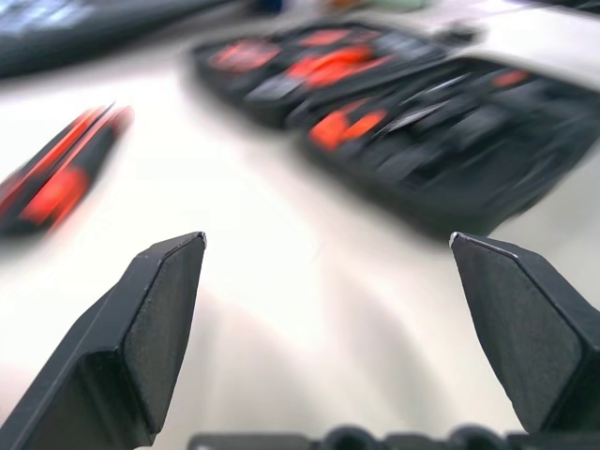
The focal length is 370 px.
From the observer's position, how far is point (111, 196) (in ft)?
0.637

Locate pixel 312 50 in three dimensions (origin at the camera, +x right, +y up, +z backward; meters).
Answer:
(0.010, 0.151, -0.318)

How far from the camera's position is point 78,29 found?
333 mm

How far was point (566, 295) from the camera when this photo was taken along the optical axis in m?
0.066

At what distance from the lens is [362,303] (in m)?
0.152

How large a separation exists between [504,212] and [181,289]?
157 mm

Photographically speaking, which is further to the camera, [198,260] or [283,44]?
[283,44]

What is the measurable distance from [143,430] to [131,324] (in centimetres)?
2.3

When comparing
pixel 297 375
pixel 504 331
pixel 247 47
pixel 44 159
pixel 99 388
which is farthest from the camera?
pixel 247 47

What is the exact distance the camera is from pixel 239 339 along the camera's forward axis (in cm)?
13.6

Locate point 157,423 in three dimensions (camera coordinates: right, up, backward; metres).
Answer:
(-0.026, -0.036, -0.068)

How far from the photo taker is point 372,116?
236 mm

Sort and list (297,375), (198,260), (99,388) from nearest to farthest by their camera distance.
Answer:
(99,388) < (198,260) < (297,375)

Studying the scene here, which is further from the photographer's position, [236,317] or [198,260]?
[236,317]

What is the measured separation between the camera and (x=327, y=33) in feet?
1.176

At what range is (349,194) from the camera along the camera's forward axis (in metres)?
0.203

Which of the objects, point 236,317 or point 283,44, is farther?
point 283,44

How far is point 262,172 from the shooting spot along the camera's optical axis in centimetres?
21.3

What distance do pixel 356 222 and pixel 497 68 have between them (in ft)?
0.814

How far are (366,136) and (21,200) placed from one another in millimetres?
178

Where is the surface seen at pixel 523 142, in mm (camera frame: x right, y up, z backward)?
(141, 53, -235)

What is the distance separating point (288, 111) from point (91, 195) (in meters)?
0.129

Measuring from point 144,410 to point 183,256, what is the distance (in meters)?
0.033
